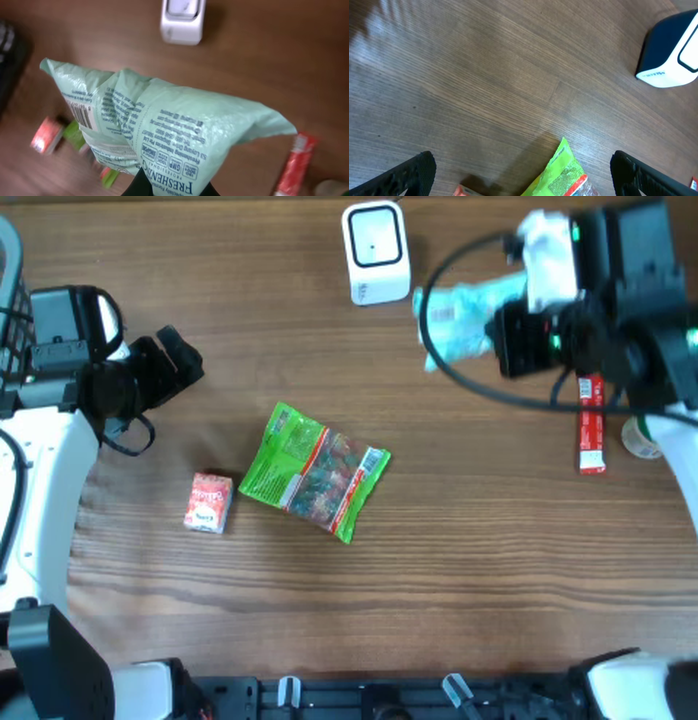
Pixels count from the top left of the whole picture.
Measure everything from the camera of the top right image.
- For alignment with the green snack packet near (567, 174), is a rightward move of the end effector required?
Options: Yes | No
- Yes
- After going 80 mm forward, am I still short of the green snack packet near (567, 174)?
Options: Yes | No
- Yes
